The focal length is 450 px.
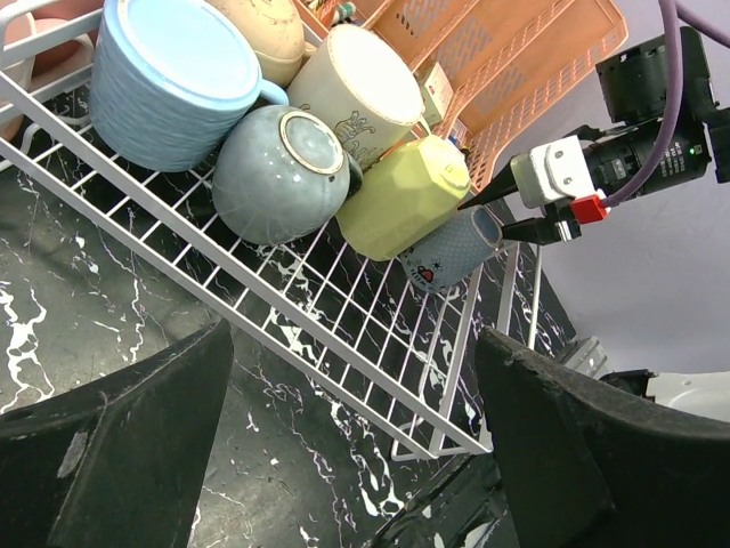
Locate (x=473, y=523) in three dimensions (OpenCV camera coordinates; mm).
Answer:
(118, 249, 448)

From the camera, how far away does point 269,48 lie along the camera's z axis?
347 millimetres

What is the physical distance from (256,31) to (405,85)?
12.8cm

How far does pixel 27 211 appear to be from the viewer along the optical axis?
306 mm

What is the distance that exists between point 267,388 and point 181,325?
8.5cm

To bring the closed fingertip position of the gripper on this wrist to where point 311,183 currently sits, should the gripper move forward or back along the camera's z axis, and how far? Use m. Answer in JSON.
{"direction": "forward", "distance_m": 0.156}

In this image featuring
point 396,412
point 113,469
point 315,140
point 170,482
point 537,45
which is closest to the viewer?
point 113,469

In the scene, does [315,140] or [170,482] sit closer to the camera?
[170,482]

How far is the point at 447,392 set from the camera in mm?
439

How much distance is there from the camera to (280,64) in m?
0.360

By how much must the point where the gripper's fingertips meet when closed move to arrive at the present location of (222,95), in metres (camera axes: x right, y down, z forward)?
(-0.083, -0.134, 0.134)

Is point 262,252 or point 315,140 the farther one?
point 262,252

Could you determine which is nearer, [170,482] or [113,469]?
[113,469]

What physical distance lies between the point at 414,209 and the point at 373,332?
0.148 m

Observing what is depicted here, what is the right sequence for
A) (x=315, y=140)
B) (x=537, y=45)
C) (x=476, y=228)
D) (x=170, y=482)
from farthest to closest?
(x=537, y=45)
(x=476, y=228)
(x=315, y=140)
(x=170, y=482)

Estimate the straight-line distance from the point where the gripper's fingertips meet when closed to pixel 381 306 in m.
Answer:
0.340

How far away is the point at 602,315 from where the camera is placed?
2.499ft

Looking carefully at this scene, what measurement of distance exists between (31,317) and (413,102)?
0.326m

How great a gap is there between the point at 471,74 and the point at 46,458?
29.24 inches

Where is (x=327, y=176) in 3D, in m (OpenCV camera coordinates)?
(-0.020, -0.070, 0.314)

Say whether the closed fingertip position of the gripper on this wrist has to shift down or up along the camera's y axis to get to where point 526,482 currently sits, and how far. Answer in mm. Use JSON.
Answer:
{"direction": "down", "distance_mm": 29}

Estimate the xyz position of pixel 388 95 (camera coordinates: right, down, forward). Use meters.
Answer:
(0.025, -0.146, 0.358)

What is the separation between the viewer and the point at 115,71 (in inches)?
10.35

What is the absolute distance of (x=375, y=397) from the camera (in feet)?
1.414

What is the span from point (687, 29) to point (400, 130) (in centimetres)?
22.0

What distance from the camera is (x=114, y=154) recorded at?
33.6 centimetres

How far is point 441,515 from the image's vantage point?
0.428 meters
